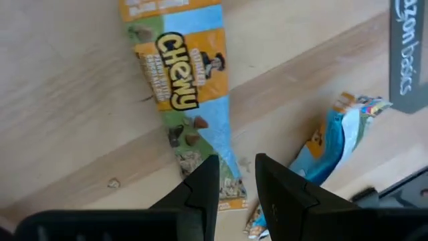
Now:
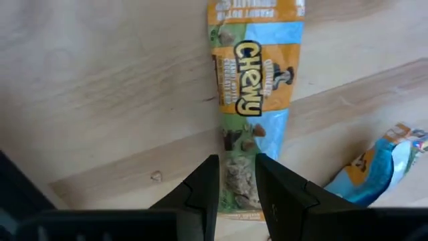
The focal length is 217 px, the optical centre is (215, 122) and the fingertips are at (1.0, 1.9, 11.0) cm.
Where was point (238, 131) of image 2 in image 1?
[179, 127]
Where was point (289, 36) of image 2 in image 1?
[210, 22]
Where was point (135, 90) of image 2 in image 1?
[65, 101]
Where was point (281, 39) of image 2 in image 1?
[203, 26]
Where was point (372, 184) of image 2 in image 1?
[328, 156]
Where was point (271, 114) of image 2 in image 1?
[210, 104]
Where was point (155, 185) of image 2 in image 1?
[113, 192]
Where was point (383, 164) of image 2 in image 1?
[335, 135]
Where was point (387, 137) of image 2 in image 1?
[335, 108]
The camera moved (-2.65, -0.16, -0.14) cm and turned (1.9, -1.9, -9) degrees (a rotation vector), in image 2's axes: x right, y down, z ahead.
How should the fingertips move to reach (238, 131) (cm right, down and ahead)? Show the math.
Same point in image 1: (179, 127)
Lens distortion: small
Without the rotation = (179, 127) rotated by (-1.9, 1.9, 9) degrees = (185, 129)
Disparity in x = 185 - 238 = -53 px
Pixels from centre = 185 - 215 = -30 px
Depth = (focal length * move right - pixels from centre * move ahead) / disparity = (217 * (-2.65) - (-30) * (-0.14)) / (-53) = (-575.05 - 4.2) / (-53) = -579.25 / (-53) = 10.9 cm
Right of the camera = (x - centre x) * depth / focal length = (238 - 215) * 10.9 / 217 = 1.2 cm
Down from the camera = (y - centre y) * depth / focal length = (131 - 122) * 10.9 / 217 = 0.5 cm
From the fingertips = (right, down, depth) - fingertips = (1.2, 0.5, 10.9) - (1.0, 1.9, 11.0) = (0.2, -1.4, -0.1) cm
Between the fingers? maybe
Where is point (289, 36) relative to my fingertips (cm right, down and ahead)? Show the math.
Same point in image 1: (210, 22)
Lens distortion: small
Without the rotation = (210, 22) rotated by (-1.9, 1.9, 9) degrees = (232, 31)
Disparity in x = 232 - 289 = -57 px
Pixels from centre = 232 - 215 = 17 px
Depth = (focal length * move right - pixels from centre * move ahead) / disparity = (217 * (-2.65) - 17 * (-0.14)) / (-57) = (-575.05 - (-2.38)) / (-57) = -572.67 / (-57) = 10.0 cm
Right of the camera = (x - centre x) * depth / focal length = (289 - 215) * 10.0 / 217 = 3.4 cm
Down from the camera = (y - centre y) * depth / focal length = (36 - 122) * 10.0 / 217 = -4.0 cm
From the fingertips = (right, down, depth) - fingertips = (3.4, -4.0, 10.0) - (1.0, 1.9, 11.0) = (2.4, -5.9, -1.0) cm
Between the fingers? no
